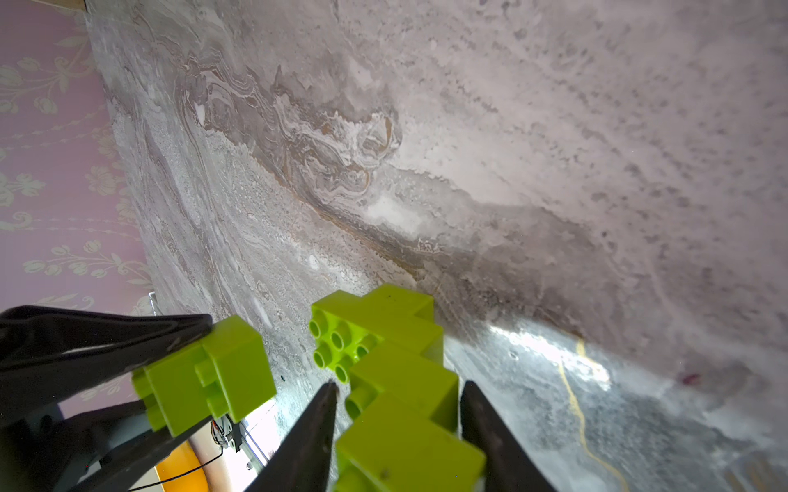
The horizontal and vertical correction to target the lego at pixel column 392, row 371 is 0.1 centimeters to the left and 0.9 centimeters up.
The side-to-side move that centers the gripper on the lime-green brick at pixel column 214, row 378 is 7.6 centimeters to the left.
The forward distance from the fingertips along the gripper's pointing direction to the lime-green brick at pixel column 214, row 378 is 1.7 centimeters.
